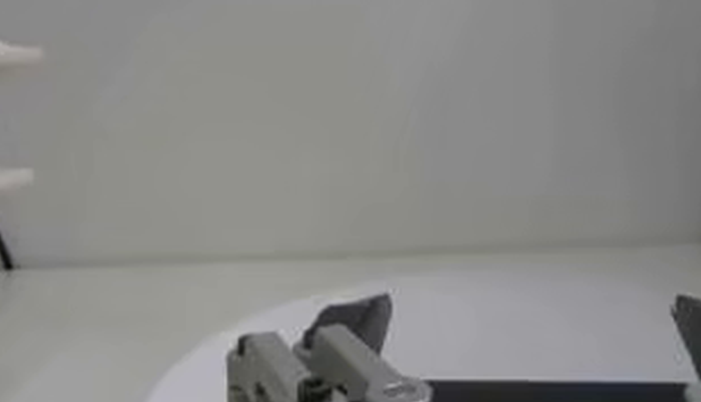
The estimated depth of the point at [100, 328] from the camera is 56.9 cm.
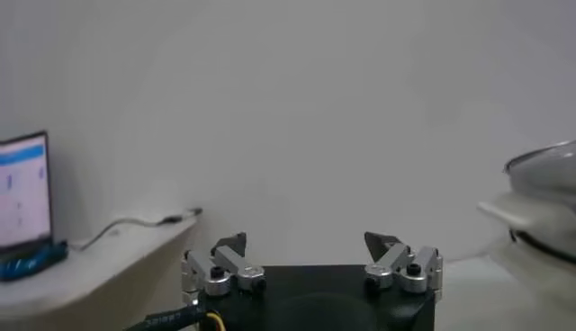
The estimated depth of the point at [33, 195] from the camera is 63.9 cm.
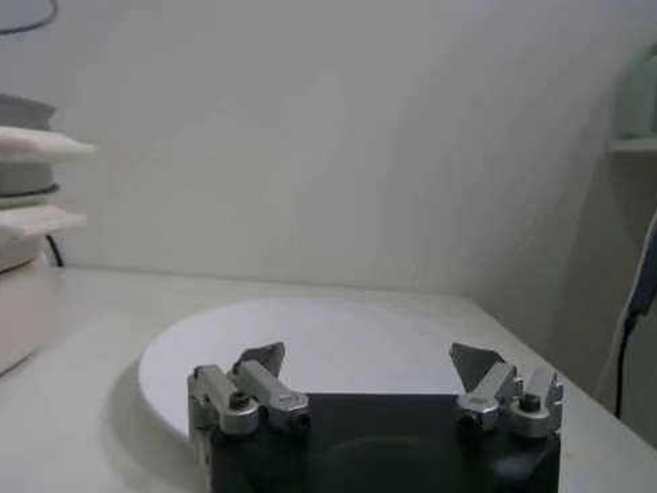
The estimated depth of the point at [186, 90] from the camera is 64.7 cm.
